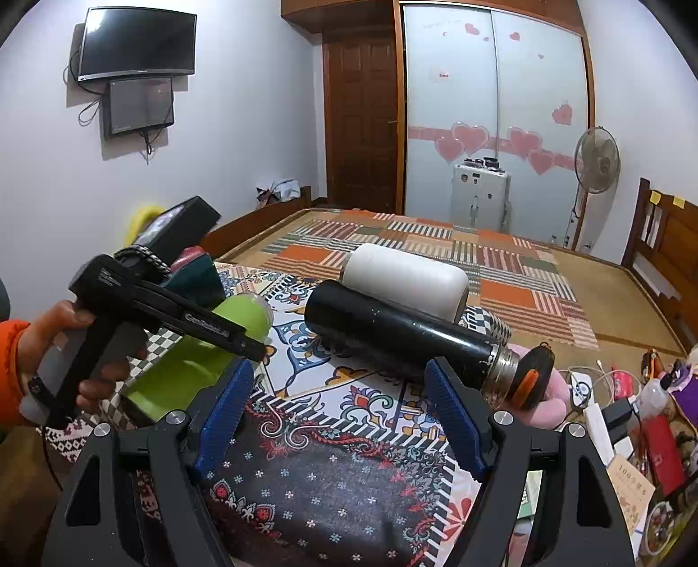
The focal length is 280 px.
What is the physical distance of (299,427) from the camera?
0.199 meters

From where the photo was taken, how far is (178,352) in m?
0.175

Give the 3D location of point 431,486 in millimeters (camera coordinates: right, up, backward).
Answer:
(61, -143, -152)

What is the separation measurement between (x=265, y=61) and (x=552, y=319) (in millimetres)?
2413

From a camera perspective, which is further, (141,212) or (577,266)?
(141,212)

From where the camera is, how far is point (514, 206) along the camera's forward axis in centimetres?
176.9

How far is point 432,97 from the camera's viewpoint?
163.8 cm

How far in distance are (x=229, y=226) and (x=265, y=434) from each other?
0.924m

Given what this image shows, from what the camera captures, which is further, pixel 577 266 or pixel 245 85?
pixel 245 85

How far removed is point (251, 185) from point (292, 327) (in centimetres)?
187.3

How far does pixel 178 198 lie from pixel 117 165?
1.456 ft

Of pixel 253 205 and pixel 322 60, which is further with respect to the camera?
pixel 322 60

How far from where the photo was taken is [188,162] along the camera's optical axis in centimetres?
129.0

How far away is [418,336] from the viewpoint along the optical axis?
222 millimetres

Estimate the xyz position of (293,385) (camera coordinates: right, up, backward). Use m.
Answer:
(-0.051, -0.093, -0.240)

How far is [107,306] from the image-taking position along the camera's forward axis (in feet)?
0.398

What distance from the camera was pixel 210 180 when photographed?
4.911ft

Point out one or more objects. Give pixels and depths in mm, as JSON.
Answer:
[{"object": "black flask", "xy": [400, 340], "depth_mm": 227}, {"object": "cup", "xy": [202, 354], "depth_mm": 182}, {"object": "white flask", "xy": [404, 277], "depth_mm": 278}]
